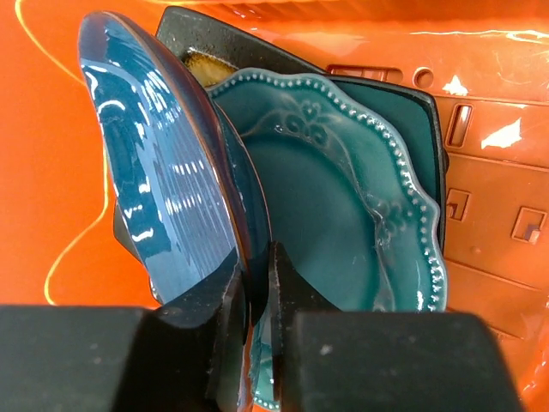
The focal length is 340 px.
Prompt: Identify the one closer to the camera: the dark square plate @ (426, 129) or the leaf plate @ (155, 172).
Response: the dark square plate

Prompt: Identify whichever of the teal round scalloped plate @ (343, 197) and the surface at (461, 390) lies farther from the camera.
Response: the teal round scalloped plate @ (343, 197)

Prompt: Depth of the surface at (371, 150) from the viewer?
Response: 14.3 cm

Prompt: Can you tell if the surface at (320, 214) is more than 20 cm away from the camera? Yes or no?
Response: no

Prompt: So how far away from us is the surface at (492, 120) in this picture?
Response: 17.8 cm

